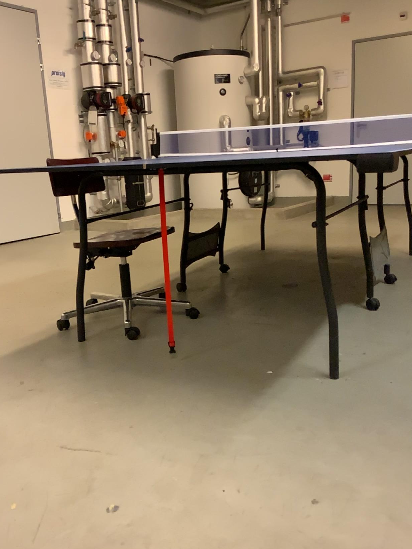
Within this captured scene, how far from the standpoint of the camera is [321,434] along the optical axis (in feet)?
4.78

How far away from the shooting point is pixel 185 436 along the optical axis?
1.48 metres

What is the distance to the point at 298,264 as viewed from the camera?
360cm

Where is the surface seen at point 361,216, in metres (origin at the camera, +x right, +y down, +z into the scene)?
(0.74, -0.28, 2.53)

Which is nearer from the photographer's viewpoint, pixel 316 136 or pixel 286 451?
pixel 286 451

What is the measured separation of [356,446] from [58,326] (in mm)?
1528

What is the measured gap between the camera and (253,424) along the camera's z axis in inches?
60.4

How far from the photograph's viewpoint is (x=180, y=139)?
319 centimetres

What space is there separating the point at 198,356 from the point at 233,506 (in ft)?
3.00

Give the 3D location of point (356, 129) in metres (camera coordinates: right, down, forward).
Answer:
(0.74, -0.71, 2.61)

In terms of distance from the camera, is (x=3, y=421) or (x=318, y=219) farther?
(x=318, y=219)

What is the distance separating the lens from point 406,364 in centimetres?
189

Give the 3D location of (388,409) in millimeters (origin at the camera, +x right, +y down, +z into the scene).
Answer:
(542, 400, 1576)

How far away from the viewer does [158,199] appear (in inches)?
98.5

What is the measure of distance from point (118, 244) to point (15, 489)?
1327 millimetres

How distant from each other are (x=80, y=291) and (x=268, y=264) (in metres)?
1.64

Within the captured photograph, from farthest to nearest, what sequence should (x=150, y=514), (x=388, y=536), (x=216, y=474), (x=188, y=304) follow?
(x=188, y=304), (x=216, y=474), (x=150, y=514), (x=388, y=536)

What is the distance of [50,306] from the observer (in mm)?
2877

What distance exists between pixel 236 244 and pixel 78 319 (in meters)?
2.16

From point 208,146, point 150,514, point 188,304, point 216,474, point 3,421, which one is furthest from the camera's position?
point 208,146

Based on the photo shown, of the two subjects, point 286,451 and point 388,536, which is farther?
point 286,451

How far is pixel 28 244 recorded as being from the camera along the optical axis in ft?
16.3

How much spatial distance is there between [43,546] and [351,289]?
2196mm
